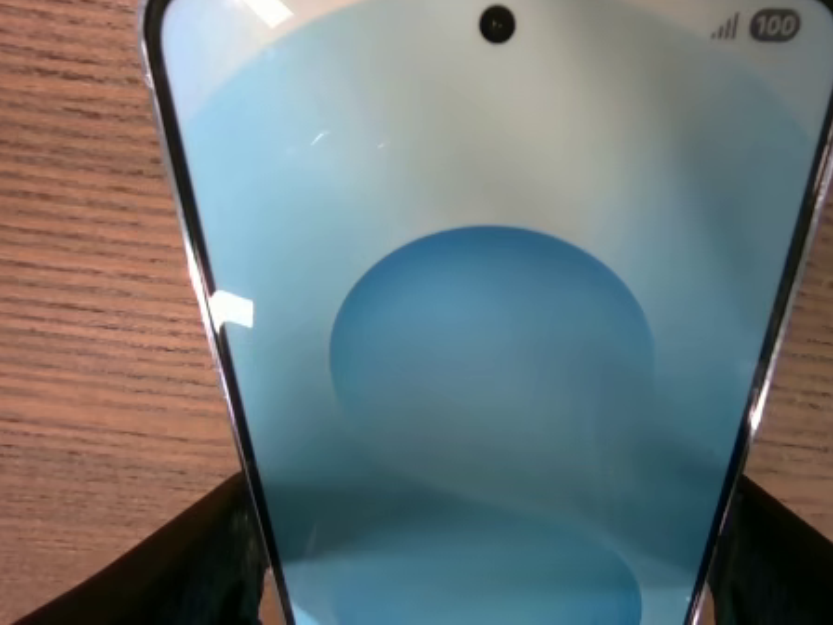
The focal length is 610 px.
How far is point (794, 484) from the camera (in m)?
0.103
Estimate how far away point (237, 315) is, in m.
0.072
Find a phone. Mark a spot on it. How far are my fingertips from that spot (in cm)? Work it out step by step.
Where the fingertips would meet: pixel (489, 505), depth ≈ 9.5 cm
Phone: pixel (501, 149), depth ≈ 6.3 cm
Ahead = object depth − fingertip depth = 6.3 − 9.5 = -3.2 cm
Right of the fingertips ≈ 0.2 cm
Down from the fingertips ≈ -4.8 cm
Distance = √(ahead² + right² + down²) = √((-3.2)² + 0.2² + (-4.8)²) = 5.8 cm
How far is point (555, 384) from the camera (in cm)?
7.5
